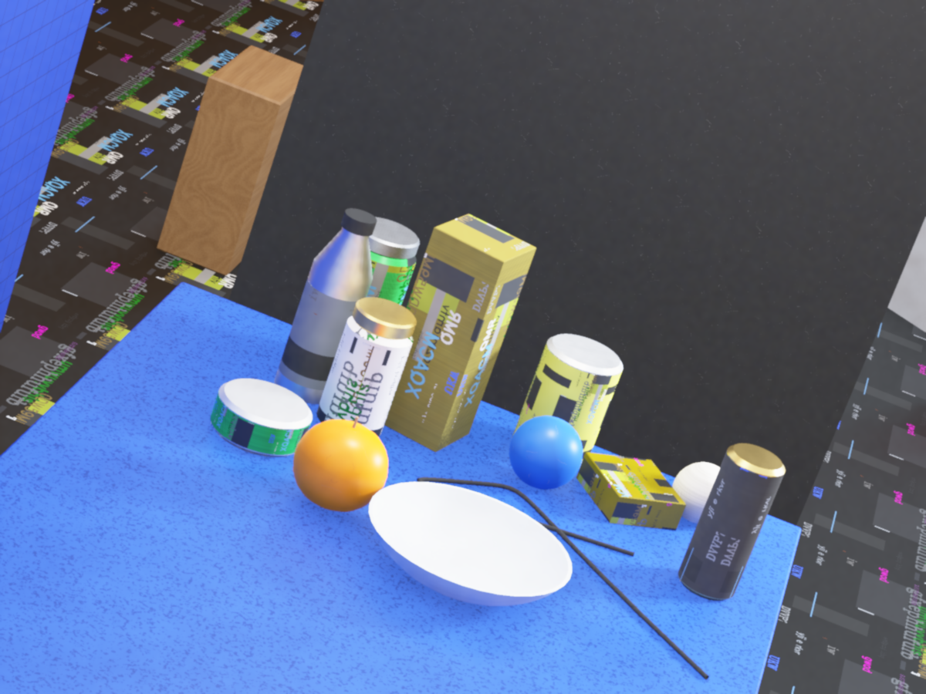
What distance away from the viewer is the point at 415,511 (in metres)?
2.340

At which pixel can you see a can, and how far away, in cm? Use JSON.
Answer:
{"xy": [731, 521], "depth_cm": 237.8}

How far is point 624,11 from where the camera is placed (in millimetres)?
2817

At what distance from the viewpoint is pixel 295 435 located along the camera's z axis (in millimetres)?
2387

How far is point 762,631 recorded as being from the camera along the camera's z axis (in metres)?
2.389

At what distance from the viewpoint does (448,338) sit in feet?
8.111

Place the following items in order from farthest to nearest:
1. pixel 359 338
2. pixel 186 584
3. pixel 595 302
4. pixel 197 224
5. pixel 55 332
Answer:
pixel 197 224, pixel 55 332, pixel 595 302, pixel 359 338, pixel 186 584

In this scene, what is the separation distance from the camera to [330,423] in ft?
7.604

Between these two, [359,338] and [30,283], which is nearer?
[359,338]

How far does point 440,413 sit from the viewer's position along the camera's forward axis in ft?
8.180

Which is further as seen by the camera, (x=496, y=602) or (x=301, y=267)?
(x=301, y=267)

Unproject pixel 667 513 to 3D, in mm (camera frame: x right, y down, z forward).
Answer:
(186, 152, 2506)

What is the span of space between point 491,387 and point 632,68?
389mm

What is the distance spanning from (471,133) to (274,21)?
3932 millimetres

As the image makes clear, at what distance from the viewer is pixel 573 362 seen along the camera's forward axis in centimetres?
251.1

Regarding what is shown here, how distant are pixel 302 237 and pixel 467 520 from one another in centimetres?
69.2

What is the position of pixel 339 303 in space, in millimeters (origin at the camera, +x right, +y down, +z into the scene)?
(-111, -39, 2474)

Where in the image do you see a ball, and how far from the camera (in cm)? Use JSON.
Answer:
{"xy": [545, 453], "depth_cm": 246.6}

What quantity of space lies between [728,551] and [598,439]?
1.955 feet
